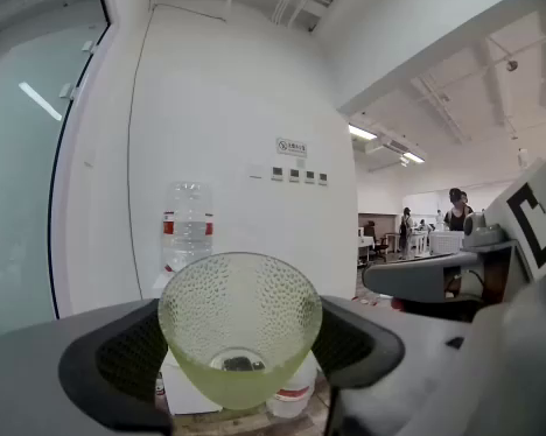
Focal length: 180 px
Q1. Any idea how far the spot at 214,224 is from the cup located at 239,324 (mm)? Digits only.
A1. 963

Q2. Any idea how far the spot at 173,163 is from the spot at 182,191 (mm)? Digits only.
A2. 313

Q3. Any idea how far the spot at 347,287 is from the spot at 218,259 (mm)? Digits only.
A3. 1653

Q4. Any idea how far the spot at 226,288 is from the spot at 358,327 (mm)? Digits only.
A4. 75

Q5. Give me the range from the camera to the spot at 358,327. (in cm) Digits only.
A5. 6.5

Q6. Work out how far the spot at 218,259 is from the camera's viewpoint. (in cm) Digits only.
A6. 10.4

